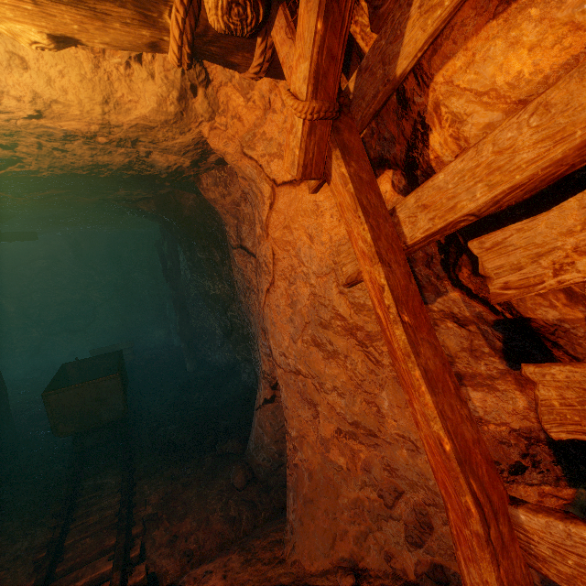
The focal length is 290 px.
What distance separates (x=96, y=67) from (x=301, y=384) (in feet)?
11.1

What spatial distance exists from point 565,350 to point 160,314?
1241 cm

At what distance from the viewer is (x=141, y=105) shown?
107 inches

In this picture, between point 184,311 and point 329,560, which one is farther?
point 184,311

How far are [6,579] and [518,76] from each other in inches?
232

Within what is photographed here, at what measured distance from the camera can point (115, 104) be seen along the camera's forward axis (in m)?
2.63

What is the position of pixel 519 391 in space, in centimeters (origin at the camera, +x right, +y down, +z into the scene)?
(126, 55, 162)

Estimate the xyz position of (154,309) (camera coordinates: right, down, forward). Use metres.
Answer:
(-5.54, 0.68, 11.70)

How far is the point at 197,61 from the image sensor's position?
104 inches

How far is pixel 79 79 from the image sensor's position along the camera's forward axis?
241 cm

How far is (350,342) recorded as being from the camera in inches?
101

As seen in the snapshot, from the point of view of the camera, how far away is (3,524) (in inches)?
155

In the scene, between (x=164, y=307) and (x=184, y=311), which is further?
(x=164, y=307)

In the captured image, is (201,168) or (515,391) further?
(201,168)

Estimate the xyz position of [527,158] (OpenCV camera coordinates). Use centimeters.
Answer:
(73, -42, 91)

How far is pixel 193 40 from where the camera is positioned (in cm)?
165

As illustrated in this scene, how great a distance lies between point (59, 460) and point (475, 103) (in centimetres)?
721

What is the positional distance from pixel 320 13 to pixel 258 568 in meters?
3.93

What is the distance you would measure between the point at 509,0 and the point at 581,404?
1.40 metres

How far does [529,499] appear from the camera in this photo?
166 cm

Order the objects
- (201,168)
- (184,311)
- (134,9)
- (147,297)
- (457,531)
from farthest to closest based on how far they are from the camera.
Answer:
(147,297) > (184,311) > (201,168) > (134,9) > (457,531)

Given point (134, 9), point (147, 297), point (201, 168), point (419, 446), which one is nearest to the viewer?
point (134, 9)

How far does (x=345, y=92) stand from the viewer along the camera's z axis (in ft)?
5.08
